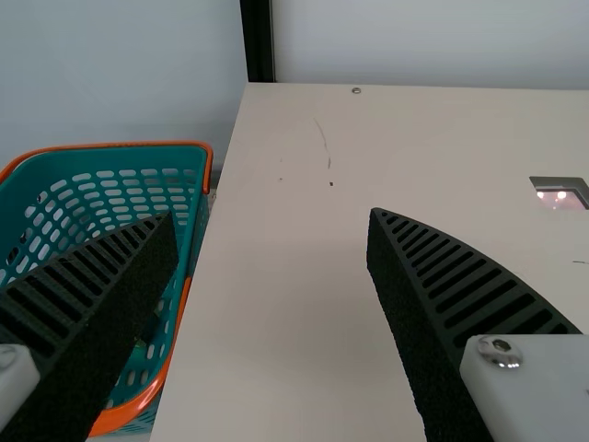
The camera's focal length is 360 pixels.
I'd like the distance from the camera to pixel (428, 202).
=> 0.392 metres
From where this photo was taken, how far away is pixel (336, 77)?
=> 0.600 metres
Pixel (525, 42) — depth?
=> 0.548 metres
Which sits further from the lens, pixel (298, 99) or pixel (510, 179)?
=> pixel (298, 99)
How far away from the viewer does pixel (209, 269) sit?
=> 0.336 metres
